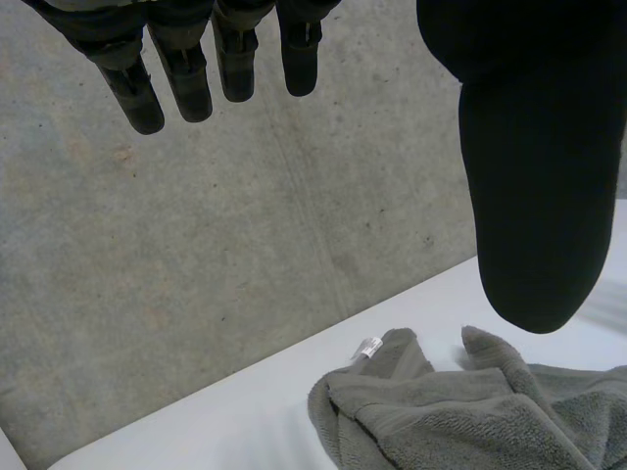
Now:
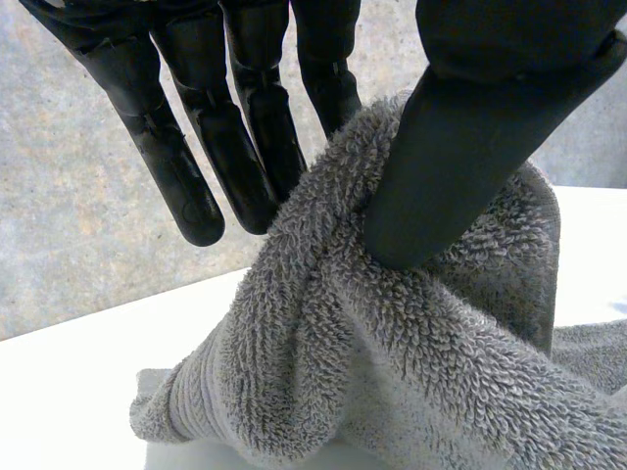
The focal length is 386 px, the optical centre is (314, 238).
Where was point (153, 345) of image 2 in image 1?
[241, 455]
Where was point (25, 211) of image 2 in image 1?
[96, 316]
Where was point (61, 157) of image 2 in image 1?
[121, 258]
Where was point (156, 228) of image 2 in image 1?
[219, 312]
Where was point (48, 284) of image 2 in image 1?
[124, 383]
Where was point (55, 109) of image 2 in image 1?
[110, 213]
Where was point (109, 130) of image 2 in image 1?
[163, 224]
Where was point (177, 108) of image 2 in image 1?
[225, 189]
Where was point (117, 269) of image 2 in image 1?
[186, 358]
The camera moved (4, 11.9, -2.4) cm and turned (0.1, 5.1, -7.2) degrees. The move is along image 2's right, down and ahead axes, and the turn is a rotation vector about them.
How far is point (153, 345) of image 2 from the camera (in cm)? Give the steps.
In image 1: (241, 455)
Lens distortion: small
Corrected for the turn = (241, 455) rotated by (-0.1, -5.1, 7.2) degrees = (177, 448)
Shift in y = 448 - 345 = 103 px
Pixels from centre = 448 - 238 = 210 px
Depth = (focal length * move down - pixels from centre * move ahead) / shift = (386 * 11.9 - 210 * (-2.4)) / 103 = (4593.4 - (-504)) / 103 = 5097.4 / 103 = 49.5 cm
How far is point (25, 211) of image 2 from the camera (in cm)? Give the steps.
In image 1: (96, 316)
Lens distortion: small
Corrected for the turn = (96, 316) rotated by (-0.1, -5.1, 7.2) degrees = (39, 289)
Shift in y = 289 - 211 = 78 px
Pixels from centre = 289 - 238 = 51 px
Depth = (focal length * move down - pixels from centre * move ahead) / shift = (386 * 11.9 - 51 * (-2.4)) / 78 = (4593.4 - (-122.4)) / 78 = 4715.8 / 78 = 60.5 cm
